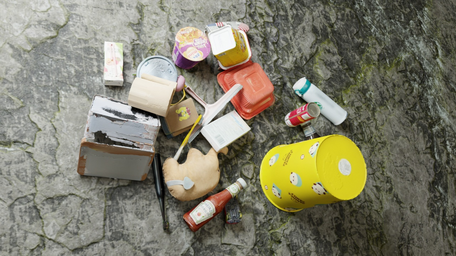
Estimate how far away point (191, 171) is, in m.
0.91
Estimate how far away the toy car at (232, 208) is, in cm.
98.5
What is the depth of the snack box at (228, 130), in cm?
101.6
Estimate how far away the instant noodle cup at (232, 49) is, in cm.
102.4
